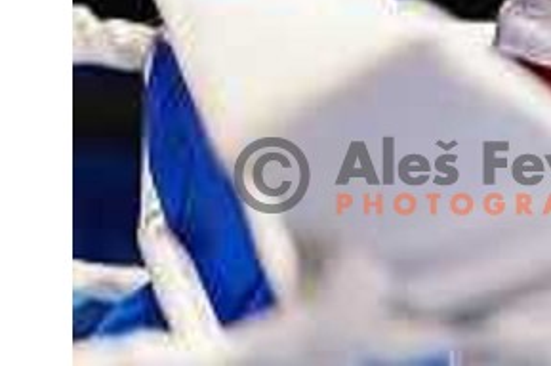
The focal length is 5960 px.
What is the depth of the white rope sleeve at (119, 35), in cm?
646.2
